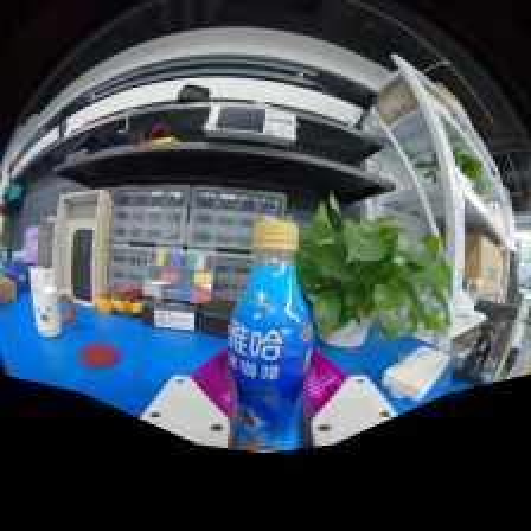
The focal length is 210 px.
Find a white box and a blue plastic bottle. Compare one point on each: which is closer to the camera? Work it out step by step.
White box: pixel (418, 373), depth ≈ 23.3 cm
Blue plastic bottle: pixel (269, 344), depth ≈ 9.3 cm
Compare the depths: 9.3 < 23.3
Answer: blue plastic bottle
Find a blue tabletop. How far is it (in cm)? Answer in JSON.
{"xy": [143, 356], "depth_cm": 29.5}
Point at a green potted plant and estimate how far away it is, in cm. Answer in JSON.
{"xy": [361, 266], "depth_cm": 32.4}
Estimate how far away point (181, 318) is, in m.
0.450
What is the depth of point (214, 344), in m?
0.407
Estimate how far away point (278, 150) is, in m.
0.448
